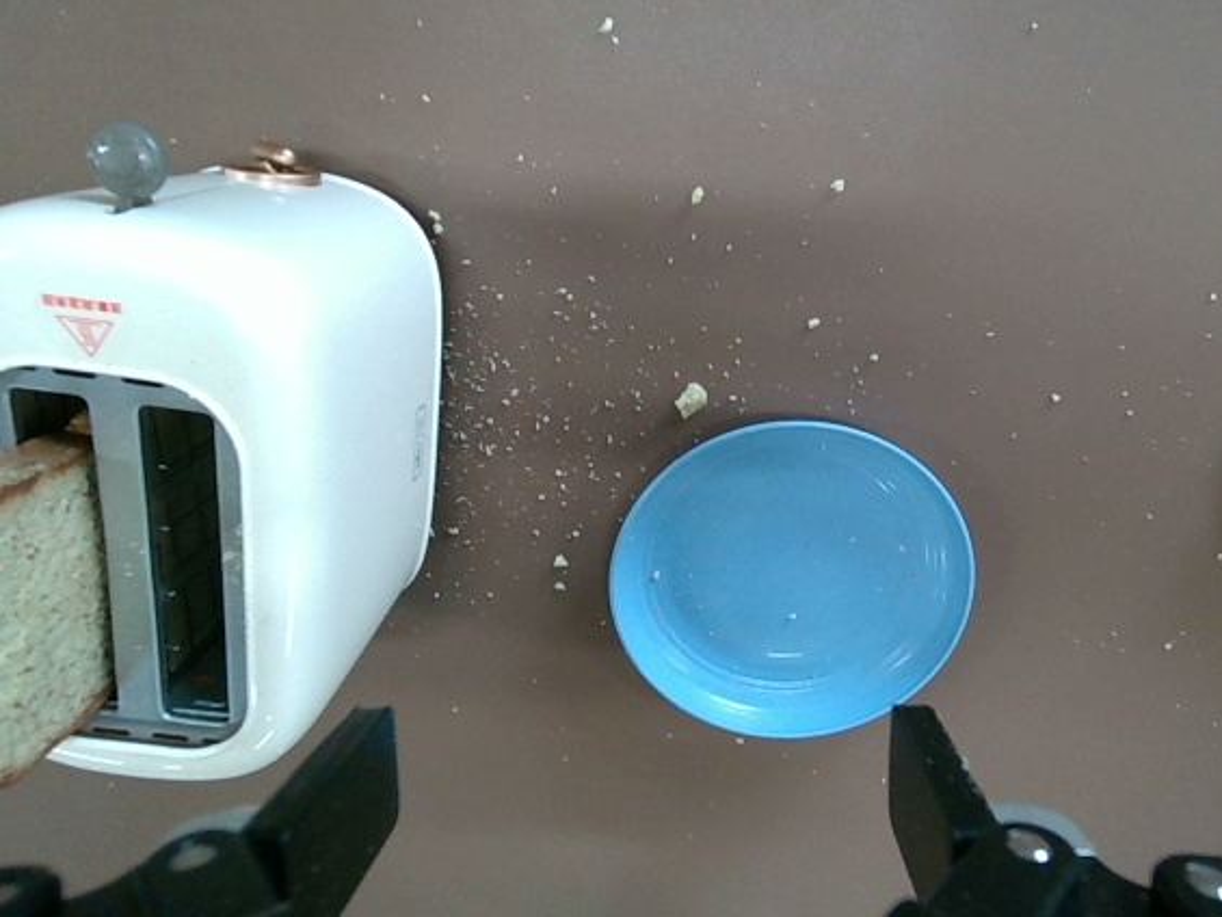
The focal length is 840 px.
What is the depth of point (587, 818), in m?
0.542
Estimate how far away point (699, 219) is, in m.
0.413
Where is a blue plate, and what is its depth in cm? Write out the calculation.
Position in the image: (794, 561)
Endpoints: (611, 578), (974, 578)
Span in the image = 974 - 611 = 363 px
Real span ≈ 19.9 cm
Distance = focal length * real span / span in the image = 840 * 19.9 / 363 = 46.0 cm
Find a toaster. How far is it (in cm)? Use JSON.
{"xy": [238, 323], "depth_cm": 26.7}
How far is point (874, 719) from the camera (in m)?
0.515
